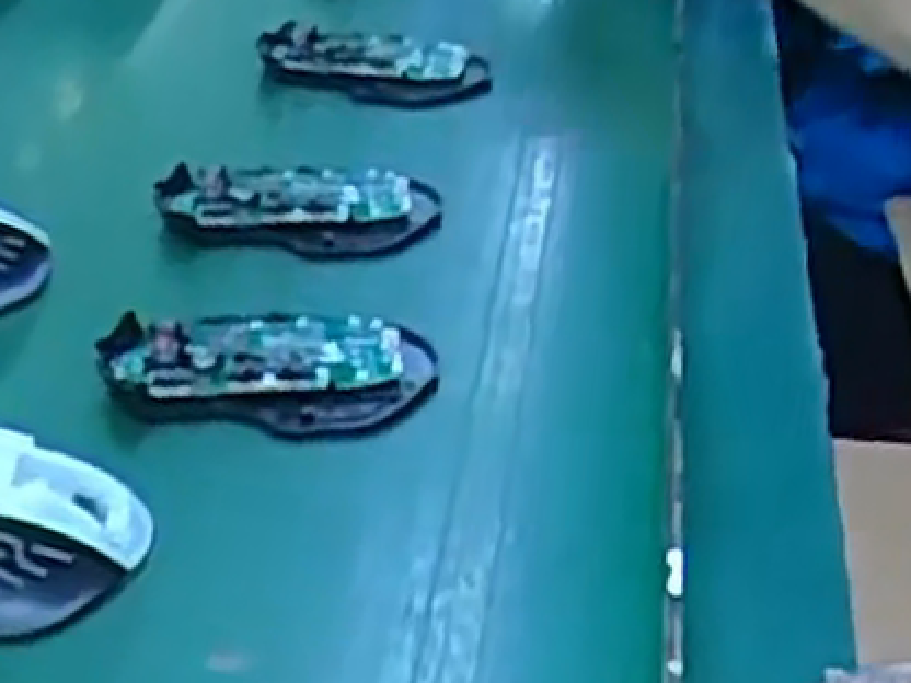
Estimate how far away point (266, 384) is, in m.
0.584
